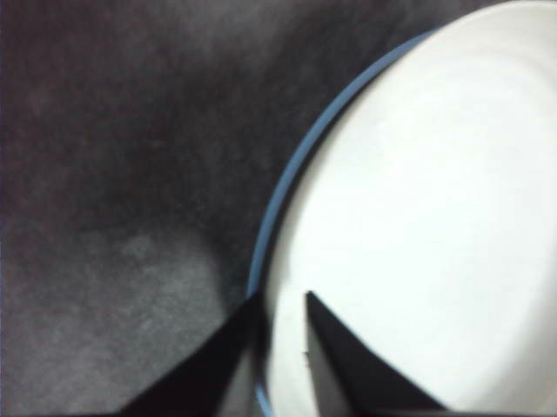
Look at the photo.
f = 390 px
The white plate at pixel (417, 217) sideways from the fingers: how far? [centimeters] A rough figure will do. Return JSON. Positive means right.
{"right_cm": 5}
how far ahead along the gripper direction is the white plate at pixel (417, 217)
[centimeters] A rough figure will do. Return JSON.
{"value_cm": 4}
